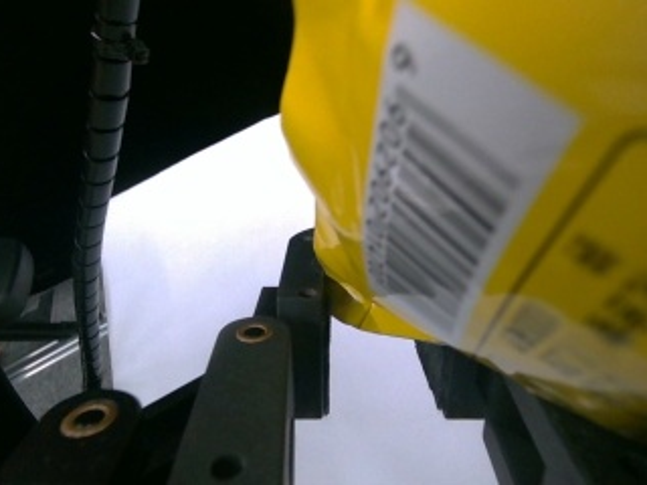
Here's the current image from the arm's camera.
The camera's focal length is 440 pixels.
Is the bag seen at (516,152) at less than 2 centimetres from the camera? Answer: nope
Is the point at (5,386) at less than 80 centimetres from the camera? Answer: yep
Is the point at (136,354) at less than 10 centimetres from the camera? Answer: nope
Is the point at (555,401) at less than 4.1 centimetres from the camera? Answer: nope
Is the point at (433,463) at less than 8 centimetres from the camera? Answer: nope
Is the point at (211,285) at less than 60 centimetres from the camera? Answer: yep
